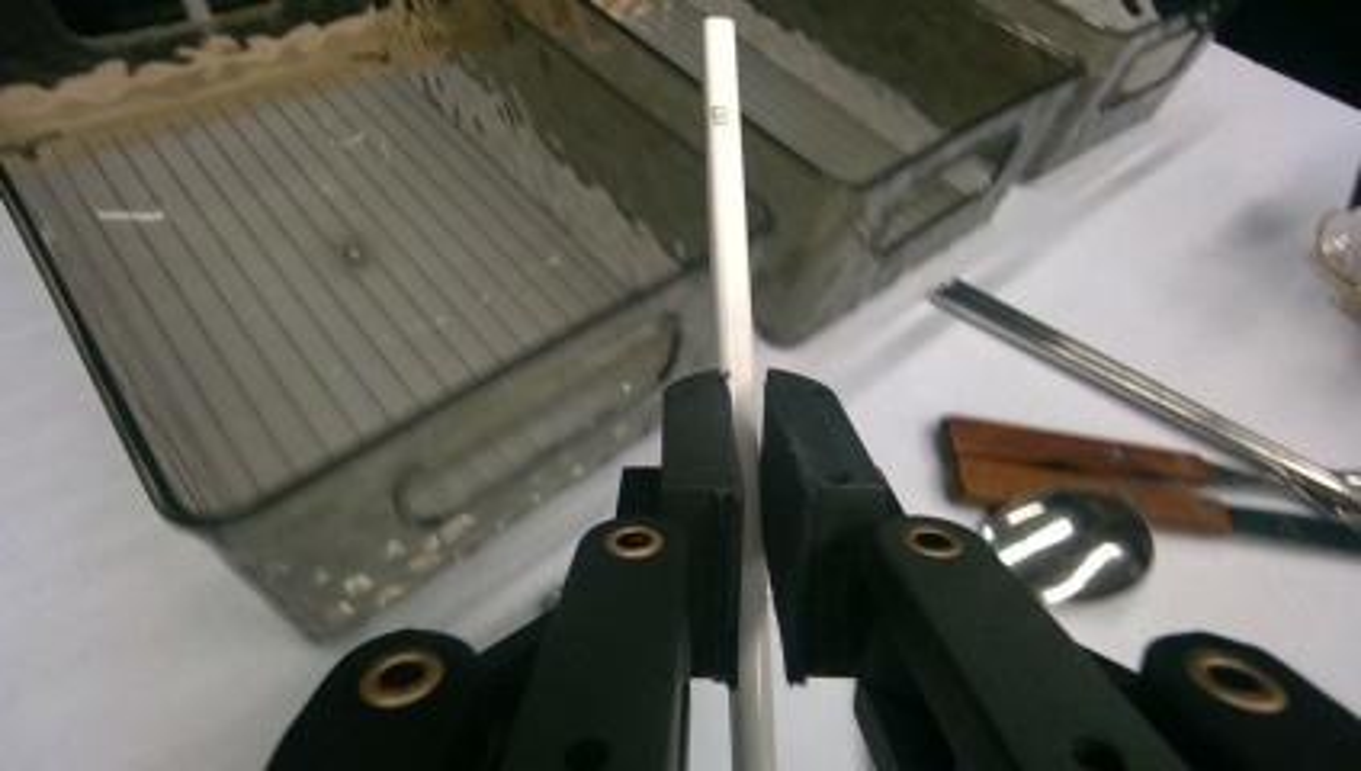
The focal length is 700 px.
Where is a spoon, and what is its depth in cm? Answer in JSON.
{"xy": [1070, 538], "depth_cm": 21.6}
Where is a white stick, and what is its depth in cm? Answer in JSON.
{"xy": [723, 126], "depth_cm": 14.4}
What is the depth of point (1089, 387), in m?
0.28
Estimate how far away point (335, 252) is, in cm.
26.1
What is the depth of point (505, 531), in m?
0.21
